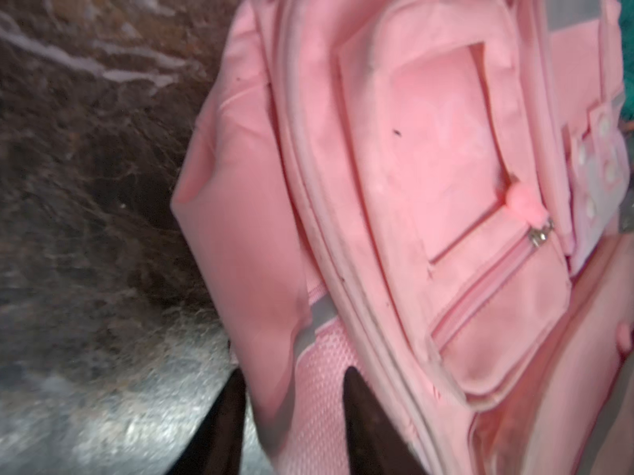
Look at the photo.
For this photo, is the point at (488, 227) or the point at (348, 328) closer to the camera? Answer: The point at (348, 328).
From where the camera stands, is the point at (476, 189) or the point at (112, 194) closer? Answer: The point at (112, 194).
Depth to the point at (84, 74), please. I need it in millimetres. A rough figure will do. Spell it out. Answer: Ninety-one millimetres.
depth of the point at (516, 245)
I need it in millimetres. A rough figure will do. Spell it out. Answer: One hundred forty-six millimetres.
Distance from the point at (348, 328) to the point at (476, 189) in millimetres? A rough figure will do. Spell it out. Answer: Eighty-seven millimetres.
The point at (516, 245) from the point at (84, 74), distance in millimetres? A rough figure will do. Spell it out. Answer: Two hundred five millimetres.
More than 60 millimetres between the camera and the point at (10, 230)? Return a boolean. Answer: True
